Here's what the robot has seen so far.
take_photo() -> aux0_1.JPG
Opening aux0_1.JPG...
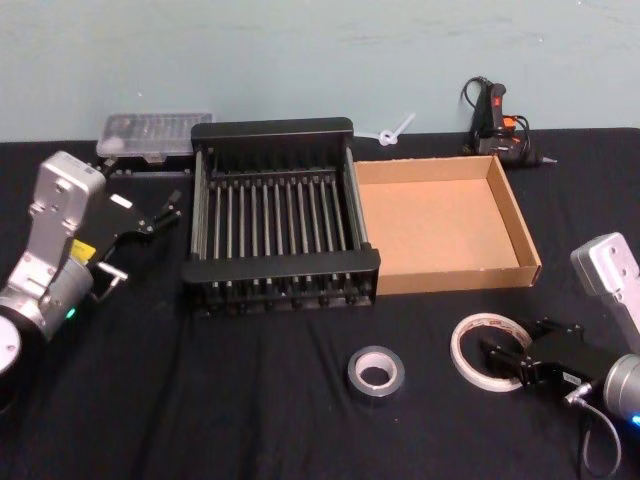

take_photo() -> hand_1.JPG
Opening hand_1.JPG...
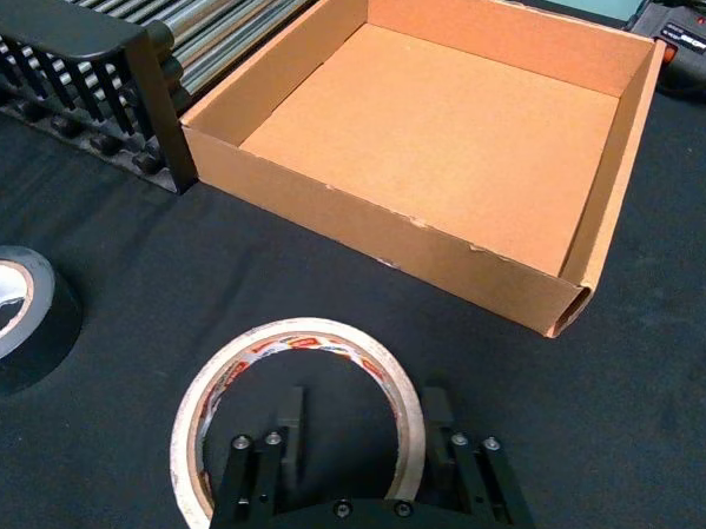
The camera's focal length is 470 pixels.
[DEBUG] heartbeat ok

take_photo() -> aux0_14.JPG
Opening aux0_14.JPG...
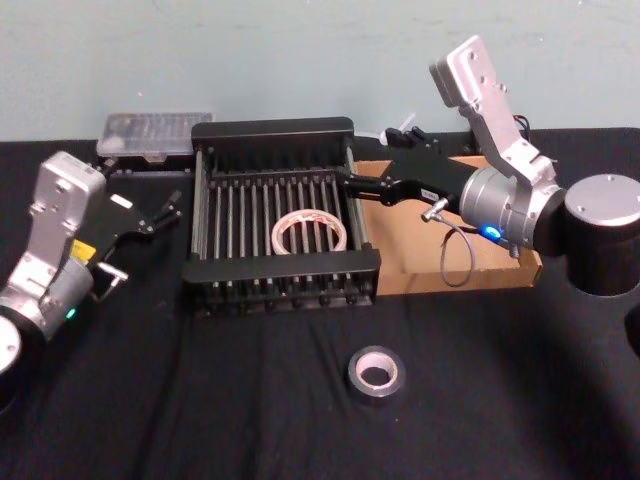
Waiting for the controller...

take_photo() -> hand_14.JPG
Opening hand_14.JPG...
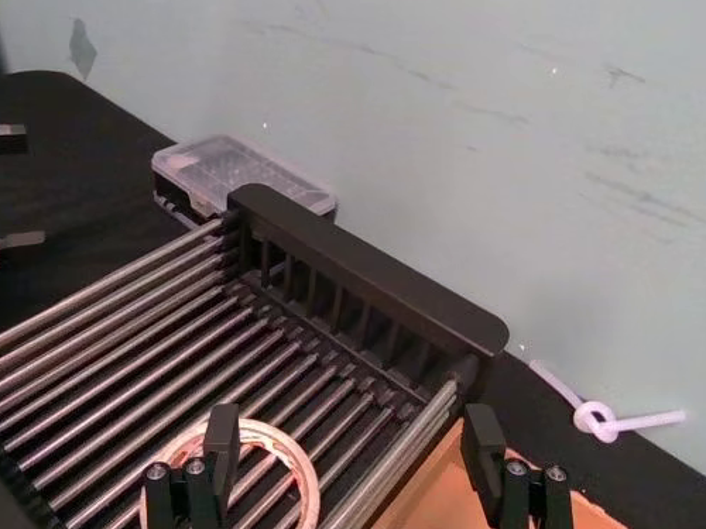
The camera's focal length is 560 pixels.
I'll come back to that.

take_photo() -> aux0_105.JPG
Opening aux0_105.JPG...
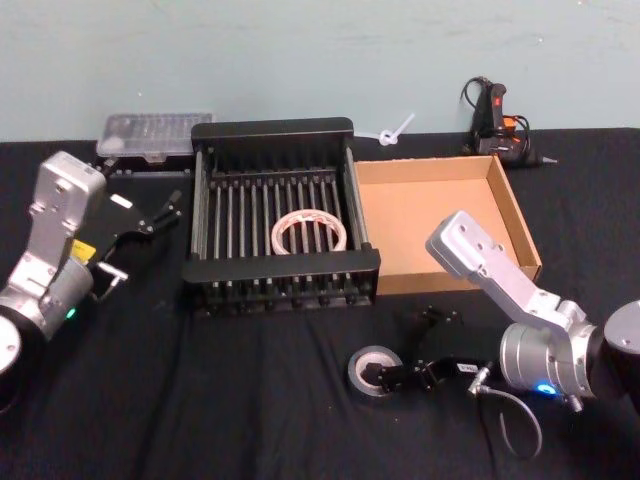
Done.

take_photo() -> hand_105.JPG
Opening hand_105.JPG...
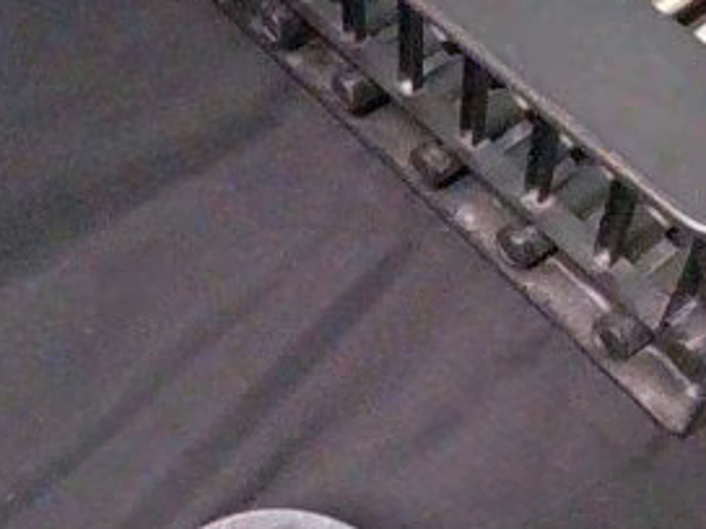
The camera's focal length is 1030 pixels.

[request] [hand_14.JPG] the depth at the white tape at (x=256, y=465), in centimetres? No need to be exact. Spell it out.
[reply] thirty-two centimetres
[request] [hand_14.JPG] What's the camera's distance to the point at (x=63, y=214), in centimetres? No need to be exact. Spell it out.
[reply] fifty centimetres
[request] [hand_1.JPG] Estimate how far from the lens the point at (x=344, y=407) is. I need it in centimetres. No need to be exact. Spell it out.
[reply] eighteen centimetres
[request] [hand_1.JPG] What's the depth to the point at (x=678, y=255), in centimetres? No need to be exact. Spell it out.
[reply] twenty-three centimetres
